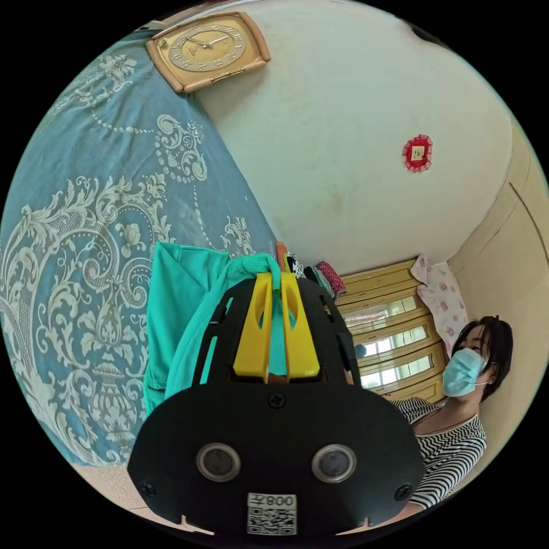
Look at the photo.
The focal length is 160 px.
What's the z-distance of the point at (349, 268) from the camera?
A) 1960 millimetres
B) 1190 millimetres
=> A
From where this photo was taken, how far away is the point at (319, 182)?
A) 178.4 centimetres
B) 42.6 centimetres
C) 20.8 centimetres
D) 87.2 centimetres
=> D
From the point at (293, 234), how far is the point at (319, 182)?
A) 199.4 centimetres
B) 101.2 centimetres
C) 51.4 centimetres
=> C
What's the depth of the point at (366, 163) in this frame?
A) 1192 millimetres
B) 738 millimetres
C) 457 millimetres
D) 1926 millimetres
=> B
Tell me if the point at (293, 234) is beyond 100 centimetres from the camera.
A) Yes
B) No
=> A
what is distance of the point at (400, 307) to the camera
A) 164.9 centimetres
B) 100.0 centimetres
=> A
